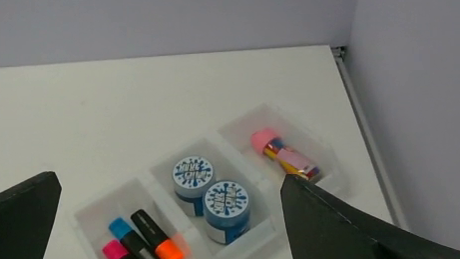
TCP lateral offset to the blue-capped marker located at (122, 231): 8.4 cm to the left
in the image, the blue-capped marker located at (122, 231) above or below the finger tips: below
